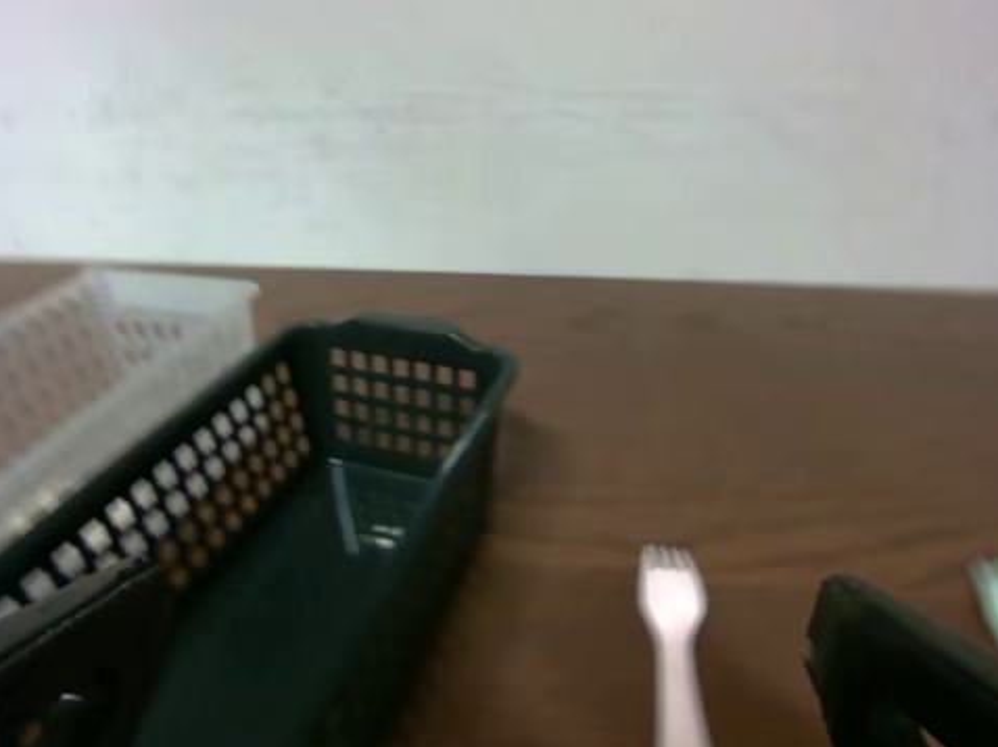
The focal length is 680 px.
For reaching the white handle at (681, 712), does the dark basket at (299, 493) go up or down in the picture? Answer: down
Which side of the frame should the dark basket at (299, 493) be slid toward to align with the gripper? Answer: right
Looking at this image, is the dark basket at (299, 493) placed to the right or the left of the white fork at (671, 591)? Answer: left
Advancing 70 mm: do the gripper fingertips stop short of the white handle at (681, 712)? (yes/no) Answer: yes
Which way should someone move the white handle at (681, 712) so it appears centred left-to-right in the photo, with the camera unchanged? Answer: left
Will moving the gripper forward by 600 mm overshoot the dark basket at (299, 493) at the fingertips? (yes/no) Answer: yes
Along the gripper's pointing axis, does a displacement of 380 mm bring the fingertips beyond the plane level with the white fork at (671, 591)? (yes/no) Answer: yes
